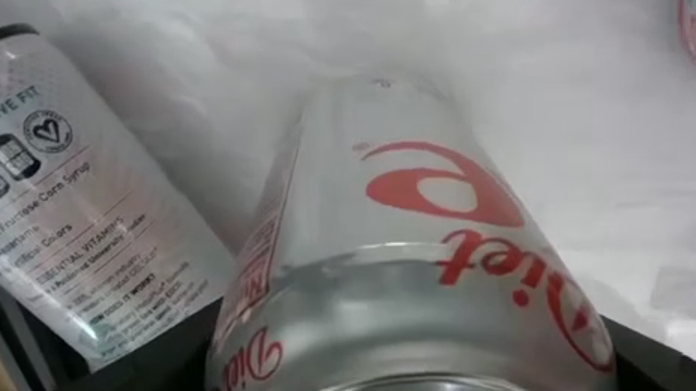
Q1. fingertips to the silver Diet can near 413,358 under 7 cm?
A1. Yes

